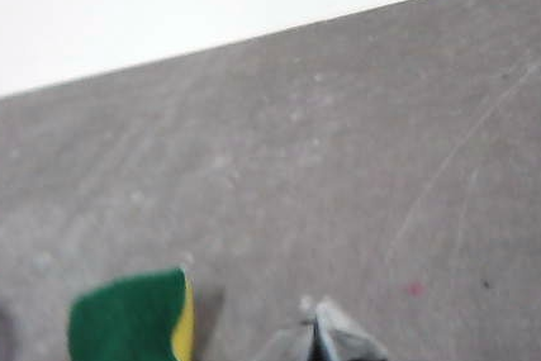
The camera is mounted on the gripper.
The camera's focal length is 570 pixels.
Robot, how far are your fingertips from the sponge?
1) 12.9 cm 2) 18.3 cm 3) 6.5 cm 4) 9.2 cm
2
